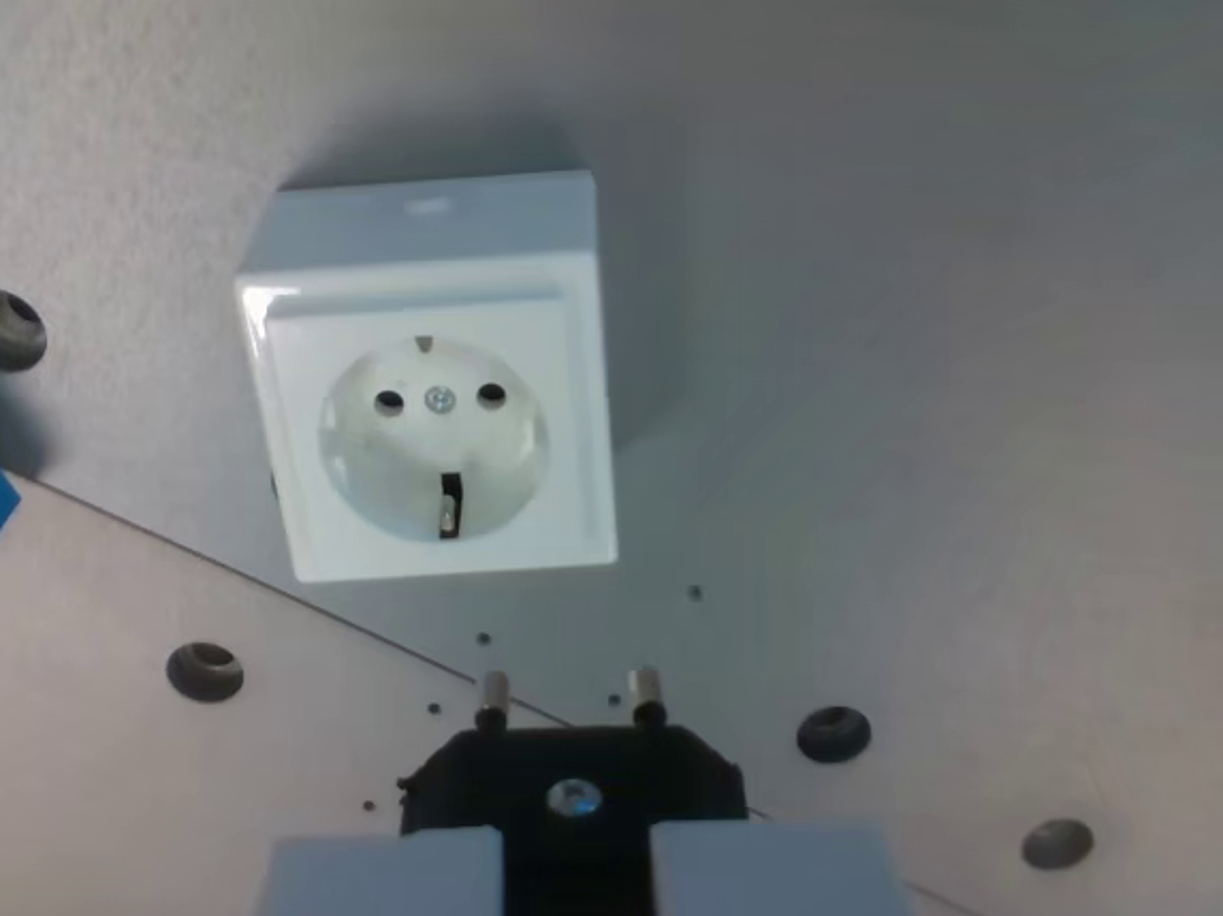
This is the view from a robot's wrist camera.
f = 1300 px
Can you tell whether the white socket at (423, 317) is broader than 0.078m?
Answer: no
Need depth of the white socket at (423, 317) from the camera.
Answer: 21.6cm
